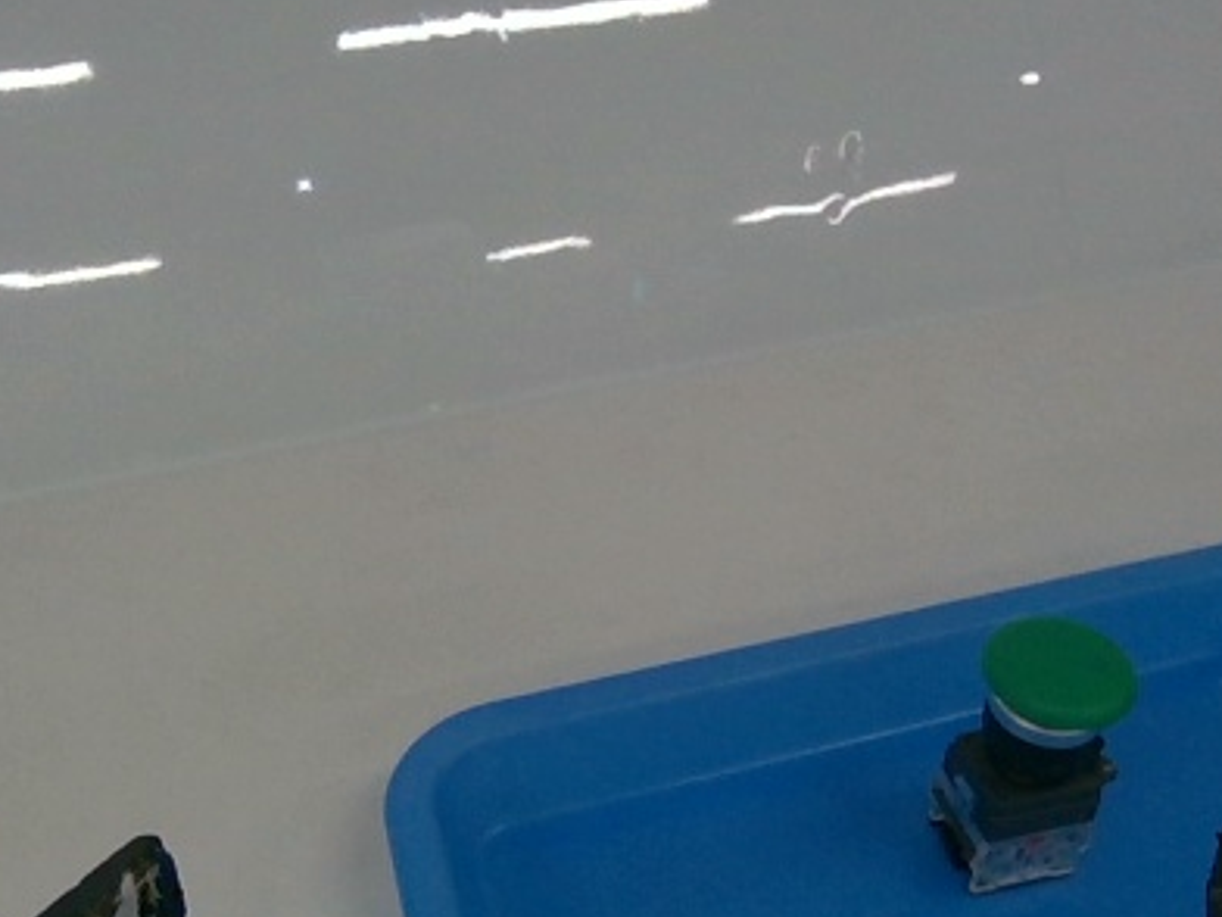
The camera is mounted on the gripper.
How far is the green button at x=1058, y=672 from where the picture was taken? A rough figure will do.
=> 31 cm from the camera.
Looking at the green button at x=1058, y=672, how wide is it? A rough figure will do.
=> Close to 4 cm.
